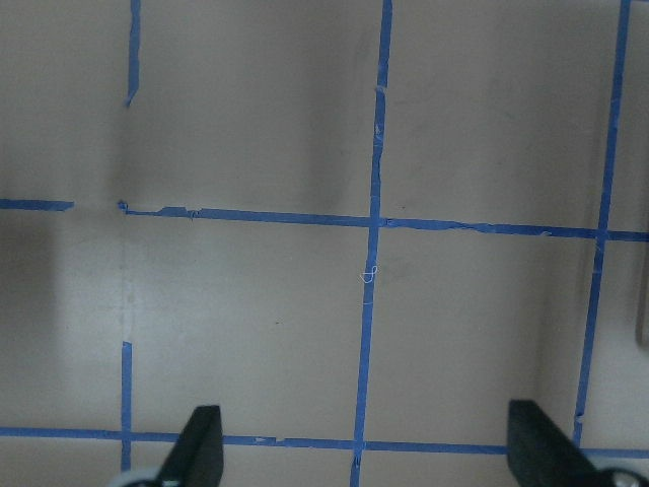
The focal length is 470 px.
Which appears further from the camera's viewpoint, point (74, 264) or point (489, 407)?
point (489, 407)

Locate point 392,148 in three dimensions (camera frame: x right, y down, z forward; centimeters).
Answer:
(6.3, -9.2, 47.2)

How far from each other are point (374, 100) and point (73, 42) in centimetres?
29.7

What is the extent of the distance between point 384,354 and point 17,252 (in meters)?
0.388

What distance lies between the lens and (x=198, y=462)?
0.119 m

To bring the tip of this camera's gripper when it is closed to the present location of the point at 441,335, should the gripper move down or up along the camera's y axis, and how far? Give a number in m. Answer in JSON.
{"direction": "down", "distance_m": 0.040}

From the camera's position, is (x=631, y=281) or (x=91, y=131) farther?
(x=631, y=281)

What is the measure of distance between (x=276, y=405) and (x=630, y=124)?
467mm

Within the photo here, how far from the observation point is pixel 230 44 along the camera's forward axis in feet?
1.495

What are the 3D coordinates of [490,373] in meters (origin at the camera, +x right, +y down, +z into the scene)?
(0.170, 0.142, 0.500)

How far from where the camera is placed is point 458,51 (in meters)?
0.464

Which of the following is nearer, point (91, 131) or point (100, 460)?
point (91, 131)

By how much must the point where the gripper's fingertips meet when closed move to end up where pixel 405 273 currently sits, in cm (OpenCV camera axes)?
(6.6, -2.6, 32.6)

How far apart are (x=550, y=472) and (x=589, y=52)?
1.560 ft

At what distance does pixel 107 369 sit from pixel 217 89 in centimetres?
30.7

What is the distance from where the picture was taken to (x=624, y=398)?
0.507 m

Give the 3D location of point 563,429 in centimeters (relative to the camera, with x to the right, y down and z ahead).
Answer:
(25.4, 20.6, 50.9)

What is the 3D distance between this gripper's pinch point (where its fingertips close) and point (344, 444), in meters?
0.378

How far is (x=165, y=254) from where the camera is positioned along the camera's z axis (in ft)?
1.558

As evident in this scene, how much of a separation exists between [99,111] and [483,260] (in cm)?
41.3

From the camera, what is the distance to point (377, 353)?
1.619 feet

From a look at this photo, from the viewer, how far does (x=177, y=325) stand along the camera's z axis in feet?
1.584

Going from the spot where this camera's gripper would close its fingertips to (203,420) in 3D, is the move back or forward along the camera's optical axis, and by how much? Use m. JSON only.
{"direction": "back", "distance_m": 0.027}

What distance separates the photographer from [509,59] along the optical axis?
1.531 ft

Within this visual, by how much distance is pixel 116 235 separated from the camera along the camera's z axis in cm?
47.1
